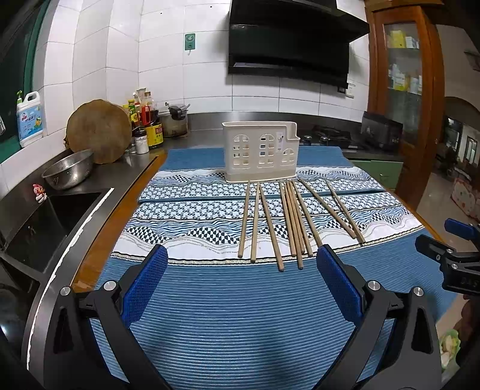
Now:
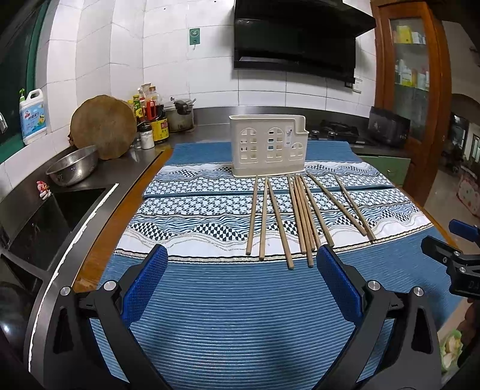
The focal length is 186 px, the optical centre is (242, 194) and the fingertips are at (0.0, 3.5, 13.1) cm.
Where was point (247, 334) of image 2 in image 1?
[240, 333]
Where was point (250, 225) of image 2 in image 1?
[242, 229]
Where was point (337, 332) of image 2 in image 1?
[331, 332]
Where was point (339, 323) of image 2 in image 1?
[333, 323]
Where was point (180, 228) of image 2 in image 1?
[174, 232]
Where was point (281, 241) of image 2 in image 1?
[272, 244]
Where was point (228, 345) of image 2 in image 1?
[222, 343]
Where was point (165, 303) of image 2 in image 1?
[161, 304]
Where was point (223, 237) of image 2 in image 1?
[216, 241]
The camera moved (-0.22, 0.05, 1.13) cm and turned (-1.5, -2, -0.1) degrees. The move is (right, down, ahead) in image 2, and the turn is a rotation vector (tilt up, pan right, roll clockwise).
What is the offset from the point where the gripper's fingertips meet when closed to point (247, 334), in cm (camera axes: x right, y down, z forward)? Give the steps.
Same point in image 1: (240, 333)
Lens distortion: too large to triangulate
Depth by eye ~ 15.6 cm
Right of the camera ~ 0.6 cm
Down from the camera ~ 15.1 cm
Offset = (right, down, depth) - fingertips = (0.6, 15.1, 15.6) - (0.0, 3.5, 13.1) = (0.6, 11.6, 2.5) cm
Would the fingertips close on that exact spot? no
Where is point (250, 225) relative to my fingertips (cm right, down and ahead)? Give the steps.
Same point in image 1: (242, 229)
Lens distortion: small
Without the rotation = (242, 229) rotated by (1.5, 2, 0.1) degrees = (248, 224)
Disparity in x = 248 - 250 = -2 px, too small to triangulate
Depth by eye ~ 30.4 cm
Right of the camera = (x - centre x) * depth / focal length = (250 - 242) * 30.4 / 186 = 1.3 cm
Down from the camera = (y - centre y) * depth / focal length = (225 - 194) * 30.4 / 186 = 5.1 cm
Offset = (right, down, depth) - fingertips = (1.3, 5.1, 30.4) - (0.0, 3.5, 13.1) = (1.3, 1.6, 17.3) cm
Would the fingertips close on that exact spot? no
